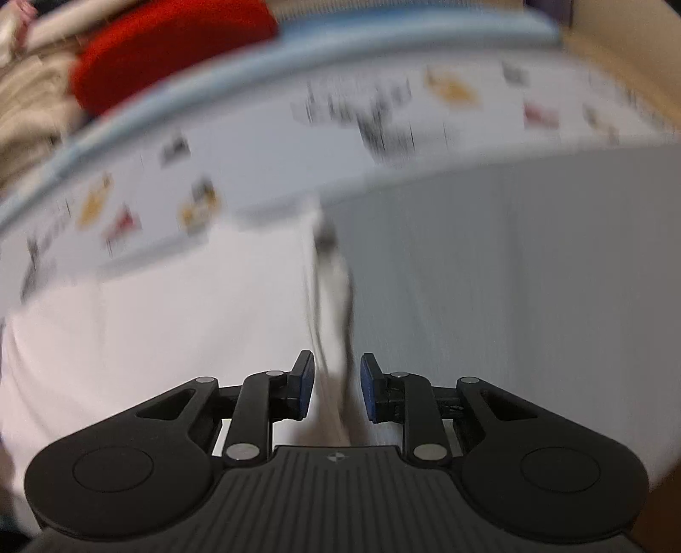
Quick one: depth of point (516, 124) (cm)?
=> Estimated at 34.3 cm.
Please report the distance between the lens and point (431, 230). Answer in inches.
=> Around 10.6 in.
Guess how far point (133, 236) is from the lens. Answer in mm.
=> About 344 mm from the camera.
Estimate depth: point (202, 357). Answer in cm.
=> The depth is 23.0 cm.
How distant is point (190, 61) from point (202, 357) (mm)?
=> Around 781 mm.
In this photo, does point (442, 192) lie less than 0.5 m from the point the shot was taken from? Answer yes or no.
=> yes
